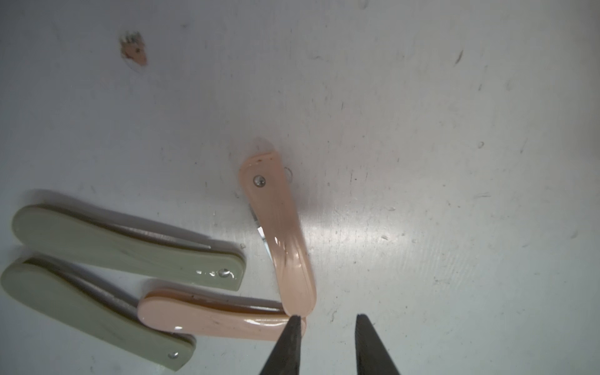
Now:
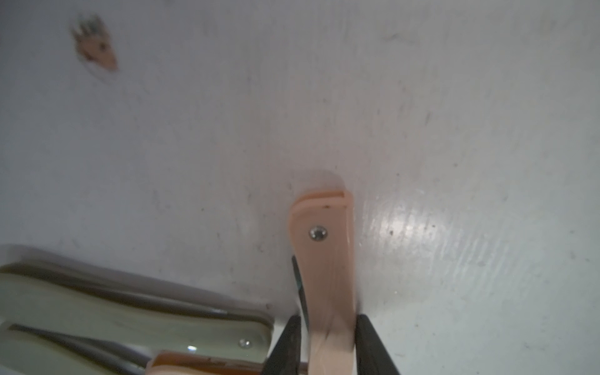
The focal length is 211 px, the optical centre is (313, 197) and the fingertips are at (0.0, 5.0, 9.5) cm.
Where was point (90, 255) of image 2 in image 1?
[103, 199]
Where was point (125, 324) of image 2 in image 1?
[130, 253]
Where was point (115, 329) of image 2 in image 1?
[121, 257]
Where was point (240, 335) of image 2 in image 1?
[221, 265]
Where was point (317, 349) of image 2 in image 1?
[282, 273]
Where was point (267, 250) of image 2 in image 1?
[241, 197]
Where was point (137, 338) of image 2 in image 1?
[139, 266]
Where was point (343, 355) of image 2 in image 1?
[300, 273]
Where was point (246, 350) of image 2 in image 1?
[225, 282]
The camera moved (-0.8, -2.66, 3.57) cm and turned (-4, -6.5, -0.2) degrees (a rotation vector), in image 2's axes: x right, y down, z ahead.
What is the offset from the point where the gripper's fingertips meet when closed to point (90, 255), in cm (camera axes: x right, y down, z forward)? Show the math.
In image 1: (103, 199)
Lens distortion: small
With the camera's turn undone = (103, 199) rotated by (4, 6.5, 0.2) degrees = (146, 184)
Parallax in y = 184 - 255 = -71 px
Pixels from centre = 184 - 197 = -13 px
Depth = (focal length * move down - pixels from centre * move ahead) / parallax = (211 * (-2.66) - (-13) * 3.57) / (-71) = (-561.26 - (-46.41)) / (-71) = -514.85 / (-71) = 7.3 cm
Right of the camera ≈ -7.8 cm
Down from the camera ≈ 1.8 cm
Offset = (right, down, depth) - fingertips = (-7.8, 1.8, 7.3) - (0.0, 5.0, 9.5) = (-7.8, -3.2, -2.2) cm
Between the fingers? no
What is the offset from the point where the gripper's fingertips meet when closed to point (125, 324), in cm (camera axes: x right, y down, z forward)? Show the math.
In image 1: (130, 253)
Lens distortion: small
With the camera's turn undone = (130, 253) rotated by (4, 6.5, 0.2) degrees = (170, 233)
Parallax in y = 233 - 324 = -91 px
Pixels from centre = 233 - 197 = 36 px
Depth = (focal length * move down - pixels from centre * move ahead) / parallax = (211 * (-2.66) - 36 * 3.57) / (-91) = (-561.26 - 128.52) / (-91) = -689.78 / (-91) = 7.6 cm
Right of the camera ≈ -6.9 cm
Down from the camera ≈ 4.3 cm
Offset = (right, down, depth) - fingertips = (-6.9, 4.3, 7.6) - (0.0, 5.0, 9.5) = (-6.9, -0.7, -1.9) cm
Between the fingers? no
